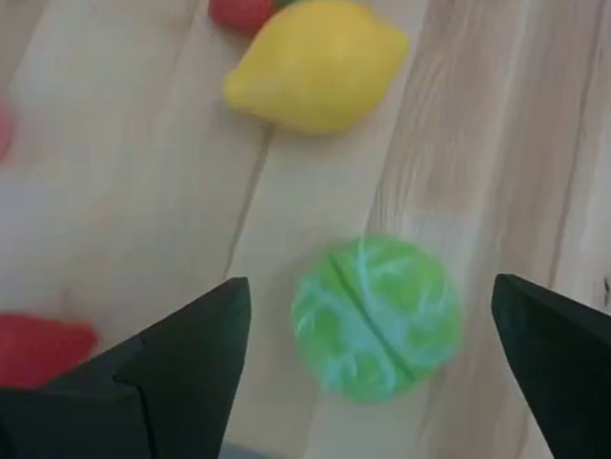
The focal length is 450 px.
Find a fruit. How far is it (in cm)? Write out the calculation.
Position in the image: (376, 315)
Endpoints: (302, 353), (448, 280)
Size in pixels = √((448 − 302)² + (353 − 280)²) = 163 px
Real size ≈ 4.8 cm
Depth = focal length × real size / size in pixels = 450 × 4.8 / 163 = 13.3 cm
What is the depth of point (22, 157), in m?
0.156
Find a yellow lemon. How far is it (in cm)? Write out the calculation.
Position in the image: (309, 82)
Endpoints: (279, 124), (362, 6)
Size in pixels = √((362 − 279)² + (124 − 6)²) = 144 px
Real size ≈ 4.7 cm
Depth = focal length × real size / size in pixels = 450 × 4.7 / 144 = 14.7 cm
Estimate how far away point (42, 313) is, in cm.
14.9
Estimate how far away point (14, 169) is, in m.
0.155
